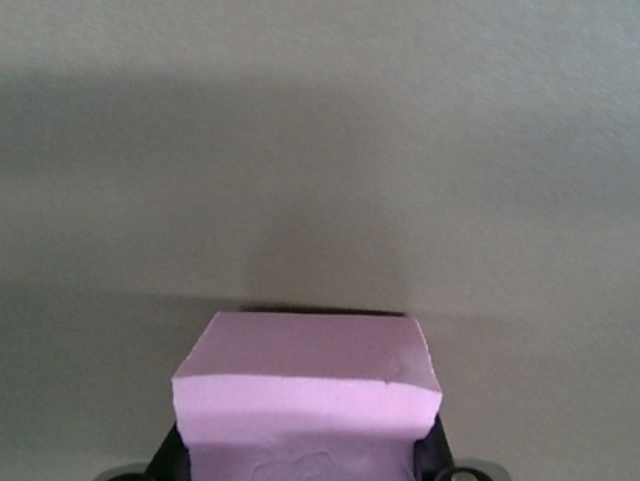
**Question:** What's the camera's distance to the pink foam cube near (x=309, y=434)? (Unit: inches) Roughly is fine. Number only.
**Answer:** 5

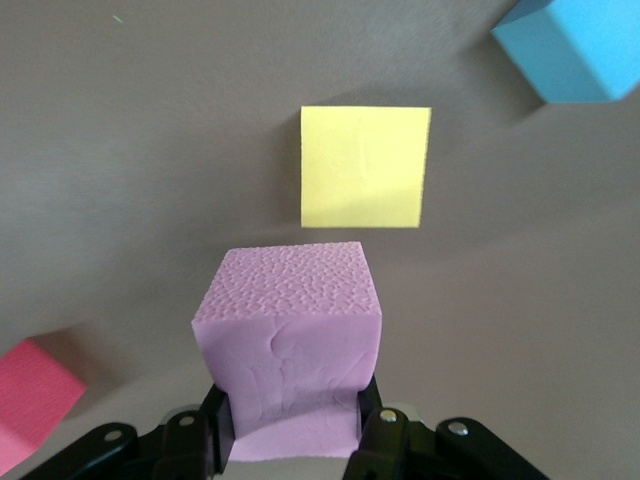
**Question:** What's the camera's distance to the pink cube near (x=290, y=340)? (Unit: inches) Roughly is fine. Number only.
**Answer:** 5

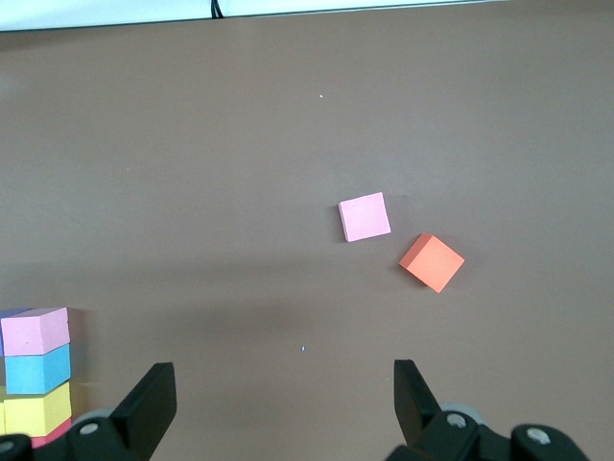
**Question:** What's the camera's distance to the pink cube near (x=366, y=217)? (Unit: inches) Roughly is fine. Number only.
**Answer:** 21

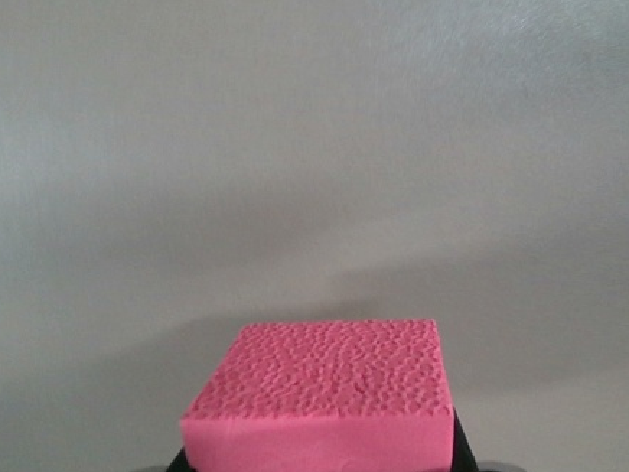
**Question:** What's the camera's distance to the surface at (x=150, y=325)? (Unit: inches) Roughly is fine. Number only.
**Answer:** 9

